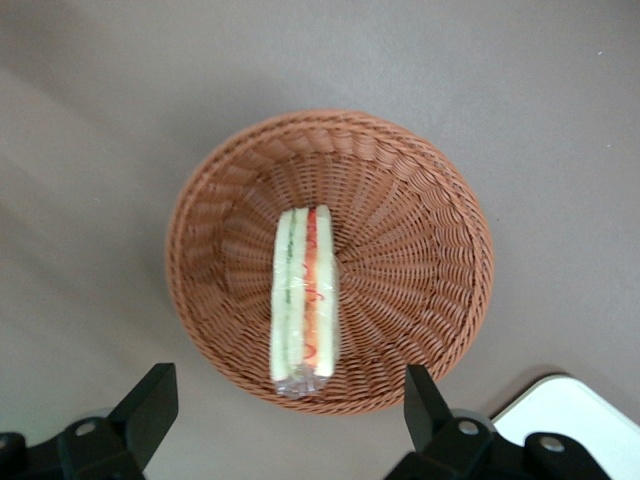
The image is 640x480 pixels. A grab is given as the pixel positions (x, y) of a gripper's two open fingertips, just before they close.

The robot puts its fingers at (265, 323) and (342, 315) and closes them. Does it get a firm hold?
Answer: Yes

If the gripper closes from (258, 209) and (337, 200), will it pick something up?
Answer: No

